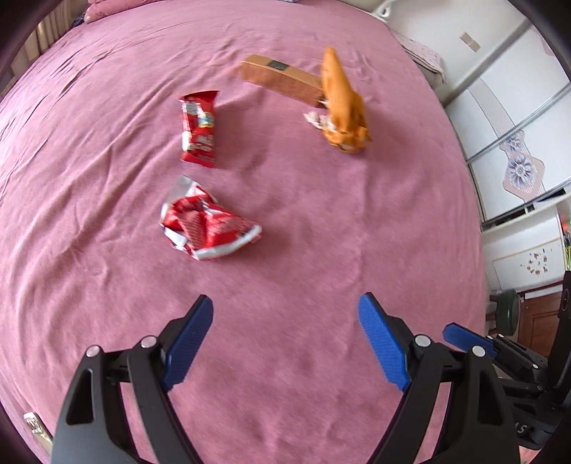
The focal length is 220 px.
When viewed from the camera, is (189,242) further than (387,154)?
No

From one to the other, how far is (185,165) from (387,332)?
9.39 inches

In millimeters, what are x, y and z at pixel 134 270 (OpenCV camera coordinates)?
(-148, 29, 175)

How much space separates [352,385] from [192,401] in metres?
0.17

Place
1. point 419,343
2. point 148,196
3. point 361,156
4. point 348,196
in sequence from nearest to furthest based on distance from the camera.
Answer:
point 419,343, point 148,196, point 348,196, point 361,156

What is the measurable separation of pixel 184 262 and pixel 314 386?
0.580ft

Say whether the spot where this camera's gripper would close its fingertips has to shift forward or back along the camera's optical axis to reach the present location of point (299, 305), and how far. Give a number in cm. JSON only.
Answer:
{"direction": "forward", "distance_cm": 7.4}

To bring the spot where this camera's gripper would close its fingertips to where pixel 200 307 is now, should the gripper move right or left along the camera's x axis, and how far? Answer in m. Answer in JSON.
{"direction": "left", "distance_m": 0.043}

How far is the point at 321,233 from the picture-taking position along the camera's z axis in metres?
0.23

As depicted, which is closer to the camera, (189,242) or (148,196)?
(189,242)

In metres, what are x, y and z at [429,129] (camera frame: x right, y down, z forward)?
(0.323, -0.251, 0.371)

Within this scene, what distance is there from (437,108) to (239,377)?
76.5cm

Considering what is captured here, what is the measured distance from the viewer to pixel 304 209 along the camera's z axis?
23.4cm

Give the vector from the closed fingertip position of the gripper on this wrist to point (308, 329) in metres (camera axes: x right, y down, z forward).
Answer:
(0.022, 0.052, 0.069)

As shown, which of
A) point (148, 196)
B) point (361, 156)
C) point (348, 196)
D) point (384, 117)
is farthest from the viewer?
point (384, 117)

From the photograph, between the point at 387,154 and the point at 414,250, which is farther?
the point at 387,154

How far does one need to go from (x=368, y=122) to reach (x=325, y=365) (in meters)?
0.35

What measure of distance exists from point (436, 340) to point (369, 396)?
13.1 cm

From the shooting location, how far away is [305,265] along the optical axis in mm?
217

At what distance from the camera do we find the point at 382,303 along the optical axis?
0.738ft

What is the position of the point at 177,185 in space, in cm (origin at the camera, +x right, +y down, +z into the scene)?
(-11.1, -5.6, 20.0)

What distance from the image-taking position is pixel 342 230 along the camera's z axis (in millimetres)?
237

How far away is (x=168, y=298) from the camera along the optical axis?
177mm

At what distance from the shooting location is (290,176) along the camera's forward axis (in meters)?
0.24

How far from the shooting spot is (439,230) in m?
0.28

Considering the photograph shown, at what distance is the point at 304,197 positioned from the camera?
238 mm

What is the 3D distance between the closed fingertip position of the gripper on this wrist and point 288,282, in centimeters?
7.8
